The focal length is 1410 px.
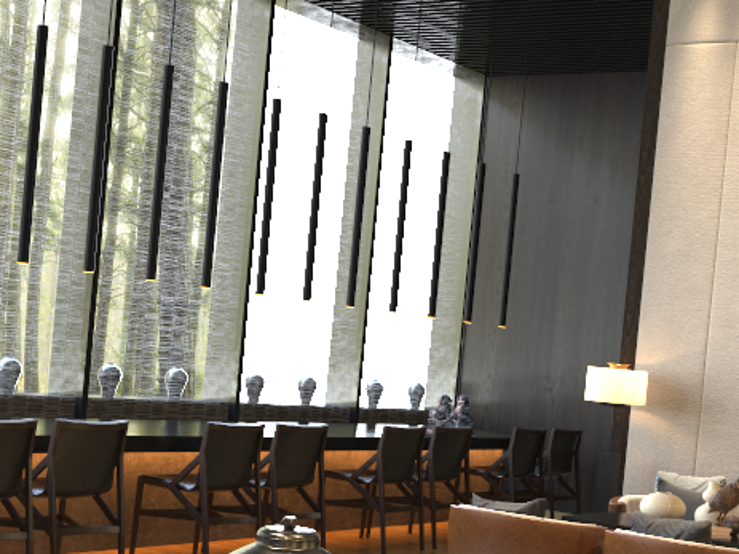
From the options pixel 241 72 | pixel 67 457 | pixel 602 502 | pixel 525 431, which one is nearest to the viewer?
pixel 67 457

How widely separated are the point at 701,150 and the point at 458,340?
16.0 feet

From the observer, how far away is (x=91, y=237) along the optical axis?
8.08 meters

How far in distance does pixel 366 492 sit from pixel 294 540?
6833 millimetres

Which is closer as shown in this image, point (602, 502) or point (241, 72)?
point (602, 502)

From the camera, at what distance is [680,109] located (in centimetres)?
884

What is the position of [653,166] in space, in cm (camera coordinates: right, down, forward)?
(180, -70, 892)

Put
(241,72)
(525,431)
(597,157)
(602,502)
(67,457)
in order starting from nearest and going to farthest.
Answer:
(67,457) < (602,502) < (525,431) < (241,72) < (597,157)

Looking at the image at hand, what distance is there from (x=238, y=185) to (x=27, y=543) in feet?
15.0

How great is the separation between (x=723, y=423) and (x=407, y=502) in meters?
2.34

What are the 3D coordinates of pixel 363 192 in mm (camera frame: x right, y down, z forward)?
(-38, -585, 10006)

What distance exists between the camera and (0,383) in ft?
30.1

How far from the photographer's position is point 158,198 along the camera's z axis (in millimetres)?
8470

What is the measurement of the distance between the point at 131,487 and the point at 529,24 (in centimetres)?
501

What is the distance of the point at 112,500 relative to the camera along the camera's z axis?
823cm

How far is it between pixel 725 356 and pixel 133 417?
13.7ft

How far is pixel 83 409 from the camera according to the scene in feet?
31.6

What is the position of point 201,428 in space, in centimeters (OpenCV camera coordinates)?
(-105, 96, 897)

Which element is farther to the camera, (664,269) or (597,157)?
(597,157)

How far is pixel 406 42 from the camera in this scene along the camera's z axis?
40.3 feet

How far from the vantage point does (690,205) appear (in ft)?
28.6

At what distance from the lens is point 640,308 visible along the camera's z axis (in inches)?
349

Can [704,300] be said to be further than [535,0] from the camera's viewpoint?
No
